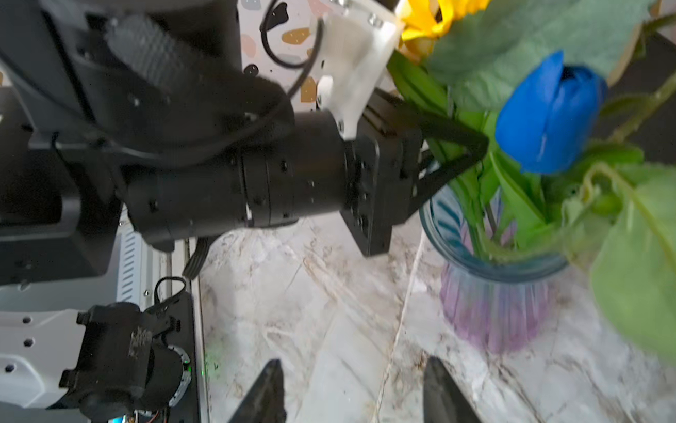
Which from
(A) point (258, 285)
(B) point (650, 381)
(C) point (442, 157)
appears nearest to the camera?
(C) point (442, 157)

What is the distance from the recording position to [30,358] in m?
0.292

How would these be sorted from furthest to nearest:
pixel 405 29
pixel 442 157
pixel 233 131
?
1. pixel 442 157
2. pixel 405 29
3. pixel 233 131

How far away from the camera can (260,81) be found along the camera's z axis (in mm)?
121

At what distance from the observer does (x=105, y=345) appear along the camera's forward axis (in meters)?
0.336

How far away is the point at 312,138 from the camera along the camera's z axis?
171 millimetres

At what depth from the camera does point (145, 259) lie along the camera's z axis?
562mm

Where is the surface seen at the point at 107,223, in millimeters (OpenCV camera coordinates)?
(-101, 4, 158)

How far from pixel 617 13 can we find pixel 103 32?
0.174m

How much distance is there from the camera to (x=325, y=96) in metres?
0.187

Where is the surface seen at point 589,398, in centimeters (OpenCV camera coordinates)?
(23.8, 16.2, 33.1)

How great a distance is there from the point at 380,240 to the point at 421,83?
0.087 metres

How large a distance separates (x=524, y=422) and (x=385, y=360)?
0.141 m

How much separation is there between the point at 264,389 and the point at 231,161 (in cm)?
10.0

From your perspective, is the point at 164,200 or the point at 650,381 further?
the point at 650,381

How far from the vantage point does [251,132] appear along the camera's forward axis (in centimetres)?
13.7

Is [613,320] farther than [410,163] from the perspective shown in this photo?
No

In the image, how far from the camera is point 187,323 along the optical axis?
1.574 ft

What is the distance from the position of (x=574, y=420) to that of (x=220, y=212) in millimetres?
365

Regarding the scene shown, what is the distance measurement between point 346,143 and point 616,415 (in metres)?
0.353

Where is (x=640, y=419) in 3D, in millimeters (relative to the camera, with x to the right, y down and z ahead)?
(272, 172, 314)

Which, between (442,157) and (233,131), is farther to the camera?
(442,157)

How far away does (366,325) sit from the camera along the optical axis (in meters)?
0.421
